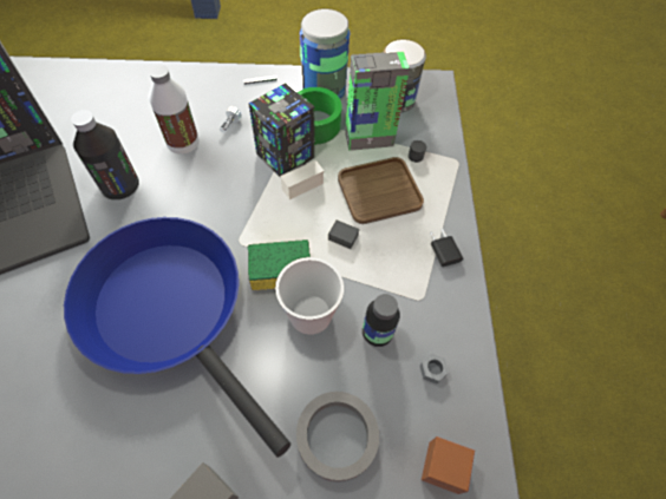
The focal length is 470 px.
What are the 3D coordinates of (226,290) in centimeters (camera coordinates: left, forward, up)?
(15.7, 69.4, -6.1)

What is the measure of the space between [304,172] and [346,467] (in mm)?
442

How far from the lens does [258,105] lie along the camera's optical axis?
732mm

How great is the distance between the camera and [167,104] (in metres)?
0.74

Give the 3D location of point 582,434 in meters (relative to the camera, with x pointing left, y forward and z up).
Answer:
(-0.613, 1.201, -0.456)

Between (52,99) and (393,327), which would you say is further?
(52,99)

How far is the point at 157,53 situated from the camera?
1884mm

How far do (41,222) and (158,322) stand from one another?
271 millimetres

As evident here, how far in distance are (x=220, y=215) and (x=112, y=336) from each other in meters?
0.25

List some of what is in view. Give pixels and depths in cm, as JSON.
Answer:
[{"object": "jar", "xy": [325, 51], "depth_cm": 80.2}, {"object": "cup", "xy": [309, 294], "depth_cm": 69.8}, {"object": "block", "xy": [343, 234], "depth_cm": 73.7}, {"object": "tray", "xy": [379, 190], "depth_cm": 80.3}]

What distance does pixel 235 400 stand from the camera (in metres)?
0.57

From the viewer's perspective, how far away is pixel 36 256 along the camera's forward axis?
0.71m

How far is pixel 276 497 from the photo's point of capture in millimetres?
571

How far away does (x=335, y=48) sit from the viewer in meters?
0.80

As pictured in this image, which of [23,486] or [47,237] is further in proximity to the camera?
[47,237]

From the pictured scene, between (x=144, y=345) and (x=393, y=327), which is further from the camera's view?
(x=144, y=345)

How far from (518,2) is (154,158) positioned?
6.419 ft

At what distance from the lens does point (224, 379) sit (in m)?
0.58
